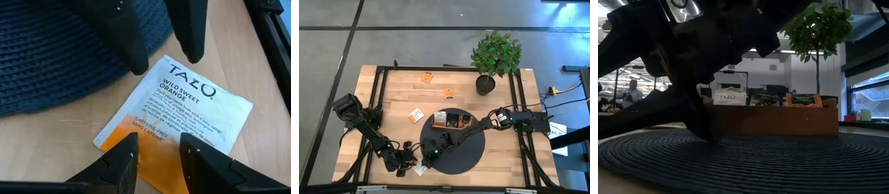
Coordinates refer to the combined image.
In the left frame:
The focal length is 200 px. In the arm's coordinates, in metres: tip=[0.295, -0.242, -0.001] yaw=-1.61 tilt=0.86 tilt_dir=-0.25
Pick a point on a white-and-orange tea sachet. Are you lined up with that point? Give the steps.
White-and-orange tea sachet: pixel (184, 111)
Where the gripper would land if it went straight down: (151, 144)
Offset right in the image ≈ 0.023 m
Offset up in the image ≈ 0.024 m
Image right, in the arm's axes = (cos(yaw), sin(yaw)) = (cos(-1.61), sin(-1.61)) = (-0.039, -0.999)
Image up, in the arm's axes = (-sin(yaw), cos(yaw)) = (0.999, -0.039)
Move = offset right × image right + offset up × image up = 0.023 × (-0.039, -0.999) + 0.024 × (0.999, -0.039) = (0.023, -0.024) m
Goal = tip + move = (0.295, -0.242) + (0.023, -0.024) = (0.318, -0.266) m
Distance to move = √(0.023² + (-0.024)²) = 0.033 m
Lined up (within 0.02 m)? 0.033 ≥ 0.02, so no
